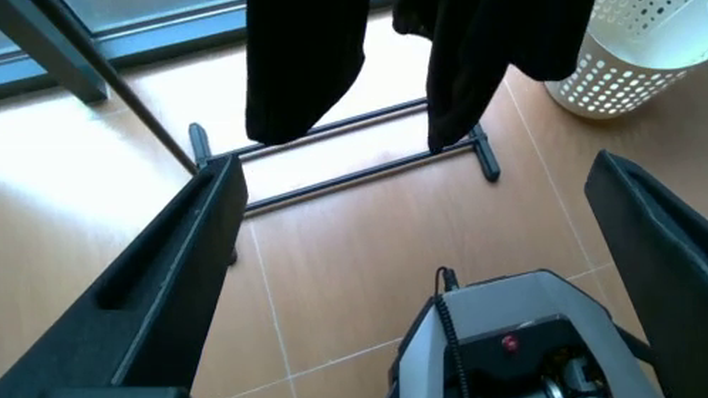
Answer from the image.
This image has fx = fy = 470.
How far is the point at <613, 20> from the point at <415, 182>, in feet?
2.6
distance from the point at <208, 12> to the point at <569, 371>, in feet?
4.5
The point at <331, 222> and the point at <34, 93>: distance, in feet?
3.2
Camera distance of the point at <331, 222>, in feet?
4.1
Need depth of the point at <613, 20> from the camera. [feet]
4.3
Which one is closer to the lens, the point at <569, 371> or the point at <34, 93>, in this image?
point at <569, 371>
